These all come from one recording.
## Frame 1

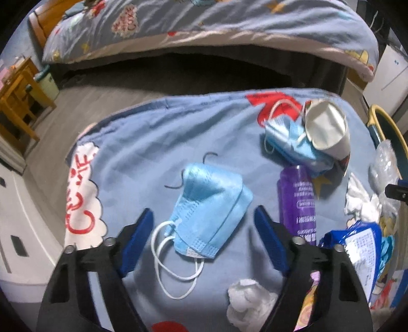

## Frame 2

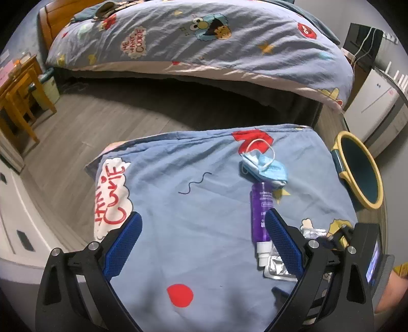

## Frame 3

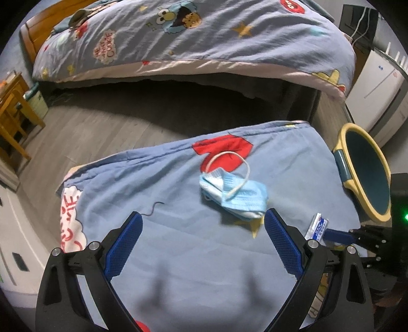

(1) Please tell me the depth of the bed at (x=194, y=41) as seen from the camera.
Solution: Approx. 12.8 inches
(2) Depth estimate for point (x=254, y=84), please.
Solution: Approx. 15.3 inches
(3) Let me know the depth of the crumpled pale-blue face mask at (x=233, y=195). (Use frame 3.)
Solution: Approx. 7.0 inches
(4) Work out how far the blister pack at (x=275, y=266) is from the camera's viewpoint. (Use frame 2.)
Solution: Approx. 7.4 inches
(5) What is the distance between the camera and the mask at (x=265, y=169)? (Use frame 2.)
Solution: Approx. 9.4 inches
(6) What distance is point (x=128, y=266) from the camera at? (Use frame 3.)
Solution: Approx. 6.2 inches
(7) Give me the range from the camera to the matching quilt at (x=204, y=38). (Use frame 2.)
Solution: Approx. 15.5 inches
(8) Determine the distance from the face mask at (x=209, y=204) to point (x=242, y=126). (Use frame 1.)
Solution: Approx. 4.0 inches
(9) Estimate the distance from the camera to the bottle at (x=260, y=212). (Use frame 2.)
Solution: Approx. 8.2 inches
